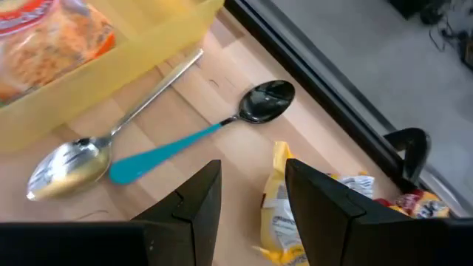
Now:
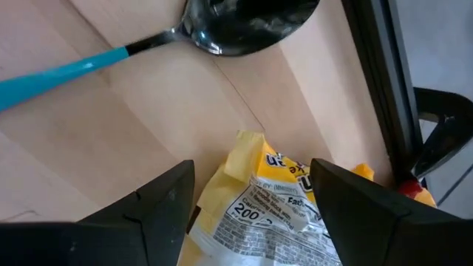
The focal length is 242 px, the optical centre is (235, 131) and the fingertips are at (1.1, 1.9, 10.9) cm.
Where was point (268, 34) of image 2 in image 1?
[279, 107]
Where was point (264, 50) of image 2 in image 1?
[278, 117]
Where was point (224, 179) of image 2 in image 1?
[274, 174]
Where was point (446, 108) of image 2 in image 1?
[406, 137]
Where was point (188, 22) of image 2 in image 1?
[242, 110]
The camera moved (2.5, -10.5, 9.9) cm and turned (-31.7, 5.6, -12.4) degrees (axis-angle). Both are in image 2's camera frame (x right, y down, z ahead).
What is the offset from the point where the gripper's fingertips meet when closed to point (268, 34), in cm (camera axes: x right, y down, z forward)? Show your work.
Same point in image 1: (279, 107)
Lens distortion: small
Corrected for the turn = (279, 107) rotated by (31.7, -5.6, 12.4) degrees = (284, -40)
Disparity in y = -40 - 34 = -74 px
Pixels from centre = -40 - 131 = -171 px
Depth = (focal length · move down - pixels from centre · move ahead) / disparity = (242 · (-10.5) - (-171) · 9.9) / (-74) = (-2541 - (-1692.9)) / (-74) = -848.1 / (-74) = 11.5 cm
Right of the camera = (x - centre x) · depth / focal length = (268 - 235) · 11.5 / 242 = 1.6 cm
Down from the camera = (y - centre y) · depth / focal length = (34 - 131) · 11.5 / 242 = -4.6 cm
Offset = (right, down, depth) - fingertips = (1.6, -4.6, 11.5) - (1.1, 1.9, 10.9) = (0.5, -6.5, 0.6) cm
Between the fingers? no
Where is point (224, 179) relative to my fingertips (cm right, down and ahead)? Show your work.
Same point in image 1: (274, 174)
Lens distortion: small
Corrected for the turn = (274, 174) rotated by (31.7, -5.6, 12.4) degrees = (256, 42)
Disparity in y = 42 - 179 = -137 px
Pixels from centre = 42 - 131 = -89 px
Depth = (focal length · move down - pixels from centre · move ahead) / disparity = (242 · (-10.5) - (-89) · 9.9) / (-137) = (-2541 - (-881.1)) / (-137) = -1659.9 / (-137) = 12.1 cm
Right of the camera = (x - centre x) · depth / focal length = (224 - 235) · 12.1 / 242 = -0.5 cm
Down from the camera = (y - centre y) · depth / focal length = (179 - 131) · 12.1 / 242 = 2.4 cm
Offset = (right, down, depth) - fingertips = (-0.5, 2.4, 12.1) - (1.1, 1.9, 10.9) = (-1.6, 0.5, 1.2) cm
Between the fingers? maybe
